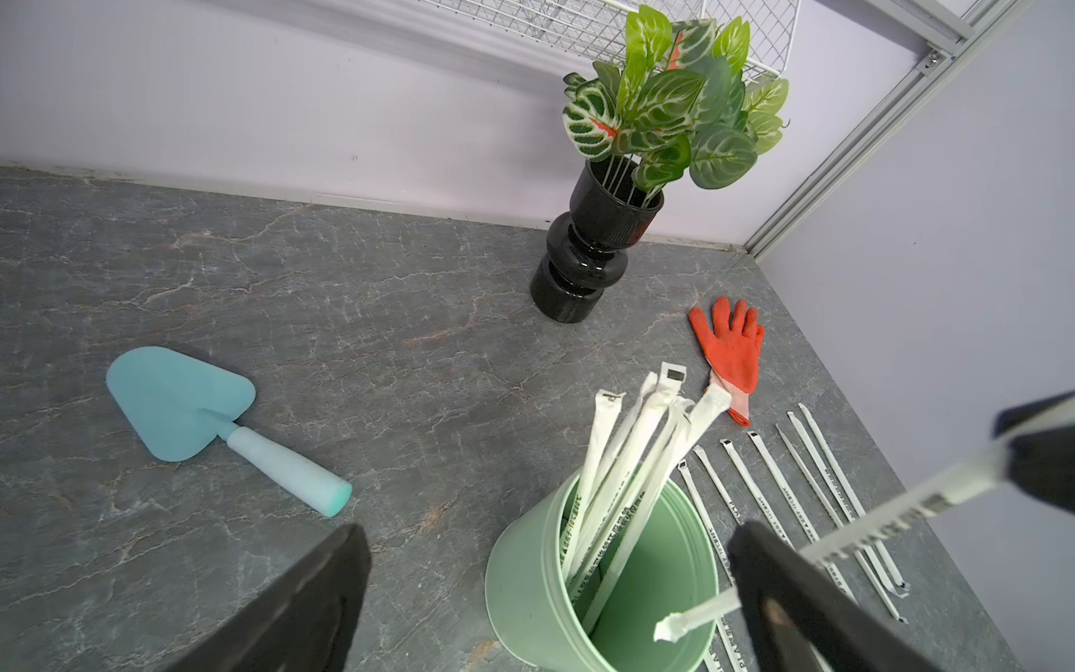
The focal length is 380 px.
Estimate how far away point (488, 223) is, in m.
0.56
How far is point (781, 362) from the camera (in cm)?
62.9
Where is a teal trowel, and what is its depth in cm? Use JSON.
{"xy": [181, 400], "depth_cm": 30.2}
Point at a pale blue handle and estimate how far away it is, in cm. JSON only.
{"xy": [300, 477], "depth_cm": 28.3}
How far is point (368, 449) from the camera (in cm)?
33.9
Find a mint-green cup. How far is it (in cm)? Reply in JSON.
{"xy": [669, 572], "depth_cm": 24.7}
